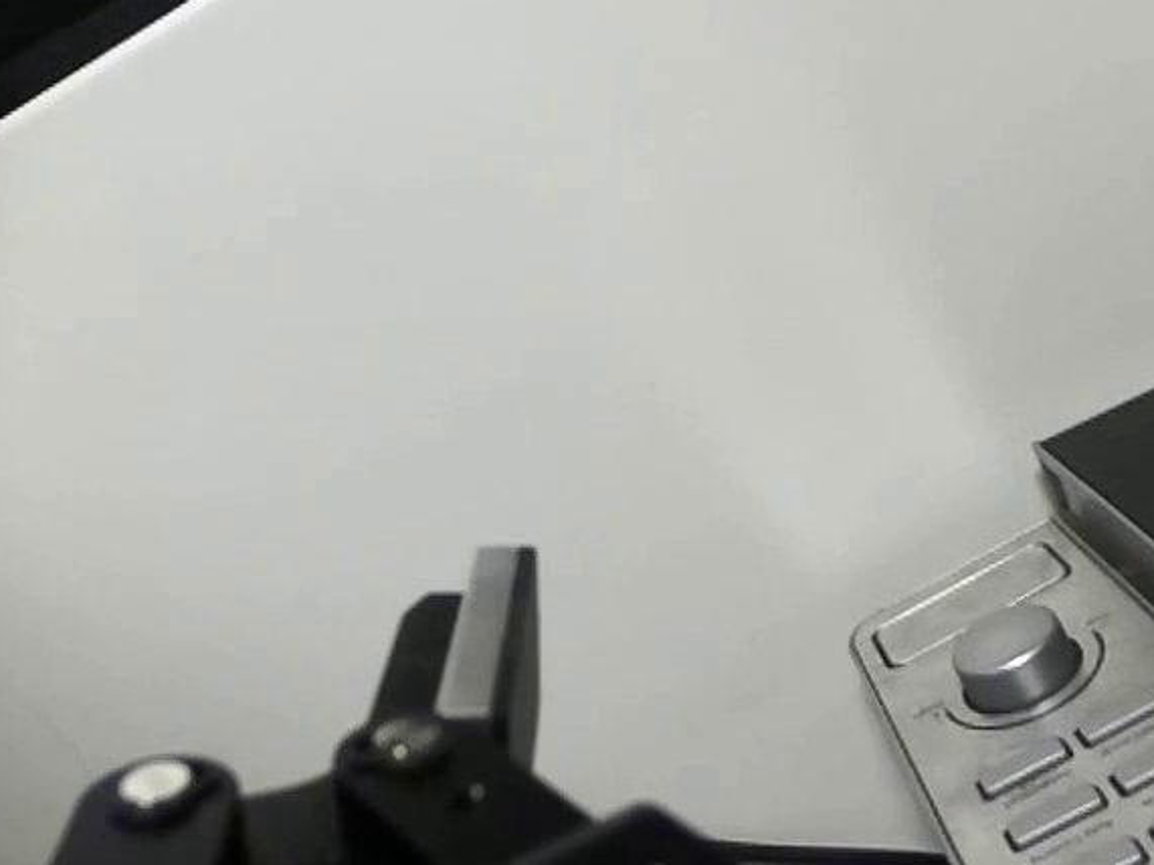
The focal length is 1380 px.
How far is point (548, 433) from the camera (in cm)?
43.7
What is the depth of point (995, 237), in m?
0.429
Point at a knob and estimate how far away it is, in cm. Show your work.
Position in the image: (1017, 659)
Endpoints: (960, 690), (1064, 628)
Size in the image = sqrt((1064 - 960)^2 + (690 - 628)^2) = 121 px
Actual size: about 3.1 cm
Distance = focal length * actual size / size in the image = 1380 * 3.1 / 121 = 35.4 cm
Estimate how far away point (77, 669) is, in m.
0.449
